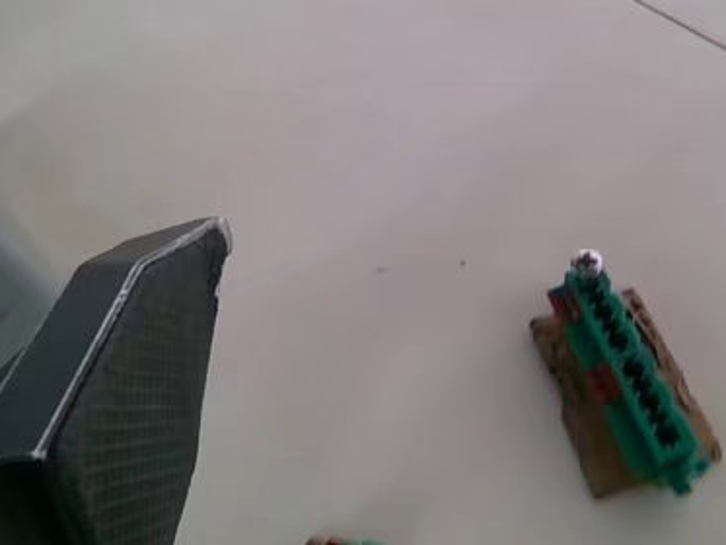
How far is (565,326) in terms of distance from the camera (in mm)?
164

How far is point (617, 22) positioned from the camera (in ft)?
0.74

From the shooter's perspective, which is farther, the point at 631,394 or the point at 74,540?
the point at 631,394

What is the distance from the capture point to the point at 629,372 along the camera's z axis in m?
0.16

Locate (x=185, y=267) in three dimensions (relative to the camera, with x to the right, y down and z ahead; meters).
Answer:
(-0.020, -0.001, 0.087)

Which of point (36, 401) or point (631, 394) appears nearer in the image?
point (36, 401)

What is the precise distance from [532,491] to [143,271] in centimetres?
10.5

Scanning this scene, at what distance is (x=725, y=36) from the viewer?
0.22m

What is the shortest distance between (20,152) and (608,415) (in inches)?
7.00

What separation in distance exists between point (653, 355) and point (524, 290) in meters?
0.04

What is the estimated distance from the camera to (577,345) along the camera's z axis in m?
0.16

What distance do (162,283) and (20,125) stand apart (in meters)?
0.18

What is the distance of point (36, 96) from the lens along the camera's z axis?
0.24m

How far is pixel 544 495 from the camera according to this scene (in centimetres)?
15.3

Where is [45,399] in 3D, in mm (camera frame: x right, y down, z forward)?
(-25, 10, 63)

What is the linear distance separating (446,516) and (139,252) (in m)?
0.10

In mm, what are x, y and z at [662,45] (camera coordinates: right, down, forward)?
(90, -68, 218)

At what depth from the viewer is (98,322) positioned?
70 millimetres

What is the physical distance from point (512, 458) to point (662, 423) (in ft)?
0.10

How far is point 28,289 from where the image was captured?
5.56 inches
